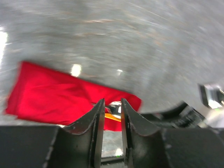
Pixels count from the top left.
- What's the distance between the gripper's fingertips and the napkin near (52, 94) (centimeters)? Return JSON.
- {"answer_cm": 10.2}
